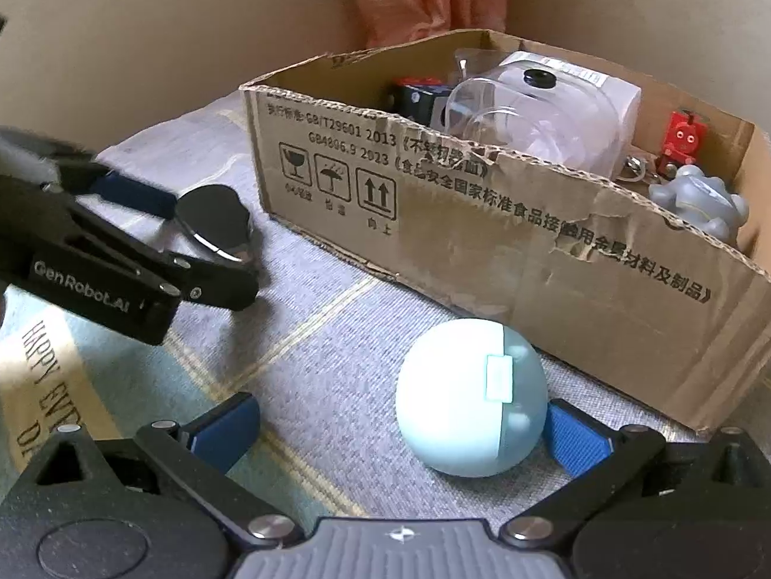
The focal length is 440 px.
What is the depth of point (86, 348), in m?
0.170
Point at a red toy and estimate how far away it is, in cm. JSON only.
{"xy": [682, 138], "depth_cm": 24.1}
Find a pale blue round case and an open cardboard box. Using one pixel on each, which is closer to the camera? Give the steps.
Pale blue round case: at (467, 394), depth ≈ 11.3 cm
Open cardboard box: at (535, 241), depth ≈ 14.3 cm
Comparison: 11.3 < 14.3
Closer: pale blue round case
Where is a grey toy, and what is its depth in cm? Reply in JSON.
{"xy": [697, 200], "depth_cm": 16.8}
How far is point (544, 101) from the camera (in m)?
0.160
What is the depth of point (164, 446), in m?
0.077
